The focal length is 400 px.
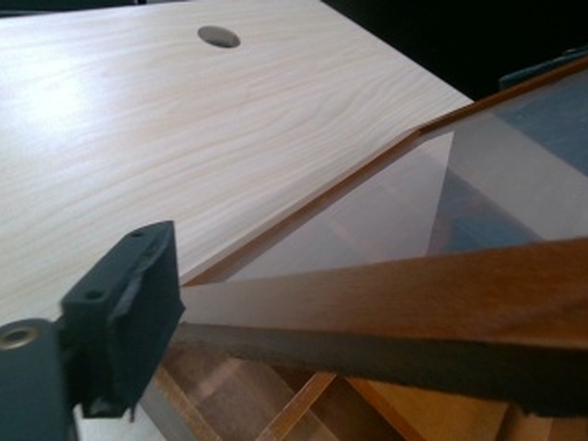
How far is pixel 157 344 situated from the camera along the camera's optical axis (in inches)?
3.12

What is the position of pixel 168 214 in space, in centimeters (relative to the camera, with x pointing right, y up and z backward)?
(-8.7, 0.4, -27.1)

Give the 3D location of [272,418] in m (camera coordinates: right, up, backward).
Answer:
(-0.011, -0.102, -0.204)

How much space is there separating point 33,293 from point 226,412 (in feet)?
0.402

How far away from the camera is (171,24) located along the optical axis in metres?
0.442

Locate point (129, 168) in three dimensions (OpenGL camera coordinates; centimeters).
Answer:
(-12.1, 3.8, -28.7)

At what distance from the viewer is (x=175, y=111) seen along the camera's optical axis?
1.133 ft

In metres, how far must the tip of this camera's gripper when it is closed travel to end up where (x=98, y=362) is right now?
0.063

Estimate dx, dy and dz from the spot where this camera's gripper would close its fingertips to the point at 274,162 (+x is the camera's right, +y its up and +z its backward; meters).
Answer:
(-0.021, 0.057, -0.228)

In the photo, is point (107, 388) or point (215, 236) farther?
point (215, 236)

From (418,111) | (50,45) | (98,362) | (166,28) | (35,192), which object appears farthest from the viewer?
(418,111)

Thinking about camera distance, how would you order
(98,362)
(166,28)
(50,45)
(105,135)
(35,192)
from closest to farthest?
(98,362), (35,192), (105,135), (50,45), (166,28)

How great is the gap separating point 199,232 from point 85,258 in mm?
73

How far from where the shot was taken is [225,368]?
0.702 ft

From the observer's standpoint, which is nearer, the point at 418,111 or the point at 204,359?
the point at 204,359

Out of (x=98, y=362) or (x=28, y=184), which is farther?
(x=28, y=184)

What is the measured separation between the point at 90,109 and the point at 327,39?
34.6cm

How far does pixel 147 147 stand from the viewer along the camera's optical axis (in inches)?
12.07

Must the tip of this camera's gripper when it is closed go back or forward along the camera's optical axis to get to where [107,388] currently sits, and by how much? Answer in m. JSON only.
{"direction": "back", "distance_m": 0.047}

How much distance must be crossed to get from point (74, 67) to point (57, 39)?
4.6 cm

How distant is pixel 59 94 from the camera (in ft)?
1.030

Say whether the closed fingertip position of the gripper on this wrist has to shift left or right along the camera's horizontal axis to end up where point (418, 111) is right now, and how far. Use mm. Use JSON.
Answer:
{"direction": "right", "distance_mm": 143}

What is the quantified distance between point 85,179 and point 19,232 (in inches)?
2.24

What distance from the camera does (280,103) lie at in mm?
403

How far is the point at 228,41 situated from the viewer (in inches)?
17.93

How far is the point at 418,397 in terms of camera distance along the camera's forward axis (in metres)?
0.235

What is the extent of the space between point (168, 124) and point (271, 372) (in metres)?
0.221
